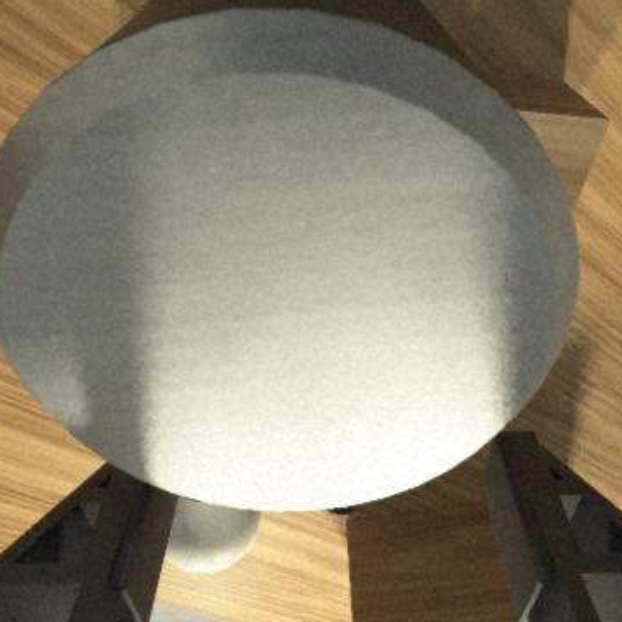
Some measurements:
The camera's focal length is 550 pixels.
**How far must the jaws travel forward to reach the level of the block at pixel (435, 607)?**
4.1 cm

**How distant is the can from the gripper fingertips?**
6.7 cm

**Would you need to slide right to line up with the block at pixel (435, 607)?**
Yes

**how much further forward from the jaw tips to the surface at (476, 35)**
9.0 cm

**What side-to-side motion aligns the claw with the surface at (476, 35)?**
Right by 3.9 cm

